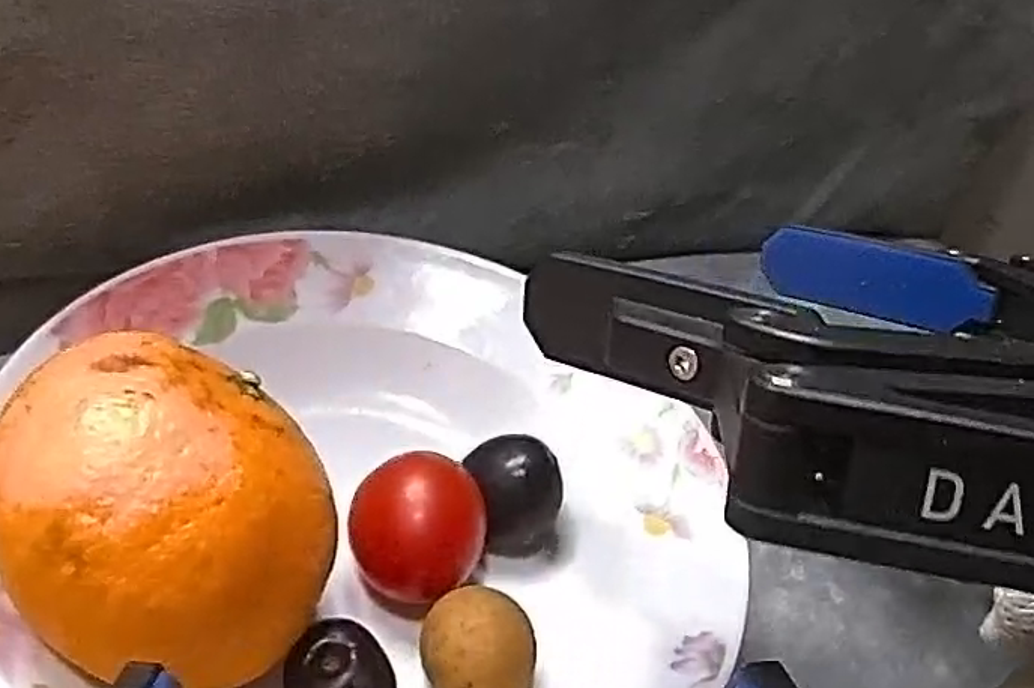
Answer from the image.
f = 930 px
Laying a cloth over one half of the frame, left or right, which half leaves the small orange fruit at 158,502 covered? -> Left.
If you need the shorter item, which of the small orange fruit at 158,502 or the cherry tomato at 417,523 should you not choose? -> The small orange fruit.
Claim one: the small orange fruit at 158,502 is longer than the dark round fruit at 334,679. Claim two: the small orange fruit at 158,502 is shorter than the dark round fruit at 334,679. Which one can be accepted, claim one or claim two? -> Claim one.
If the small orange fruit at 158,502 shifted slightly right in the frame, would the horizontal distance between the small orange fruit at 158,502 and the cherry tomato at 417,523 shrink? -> Yes.
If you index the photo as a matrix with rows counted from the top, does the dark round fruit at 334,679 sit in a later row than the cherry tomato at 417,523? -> Yes.
